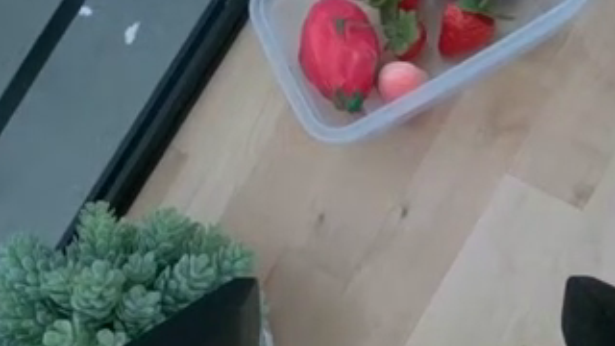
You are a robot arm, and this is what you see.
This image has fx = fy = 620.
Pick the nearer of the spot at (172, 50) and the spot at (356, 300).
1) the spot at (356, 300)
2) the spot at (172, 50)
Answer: 1)
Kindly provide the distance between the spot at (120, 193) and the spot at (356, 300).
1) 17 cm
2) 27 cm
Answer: 1)
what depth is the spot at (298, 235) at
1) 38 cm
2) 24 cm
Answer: 1)
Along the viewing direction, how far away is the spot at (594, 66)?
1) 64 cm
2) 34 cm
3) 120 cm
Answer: 2)
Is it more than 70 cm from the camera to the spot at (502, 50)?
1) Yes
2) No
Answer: 2)
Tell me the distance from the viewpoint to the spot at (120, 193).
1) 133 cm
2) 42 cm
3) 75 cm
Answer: 2)
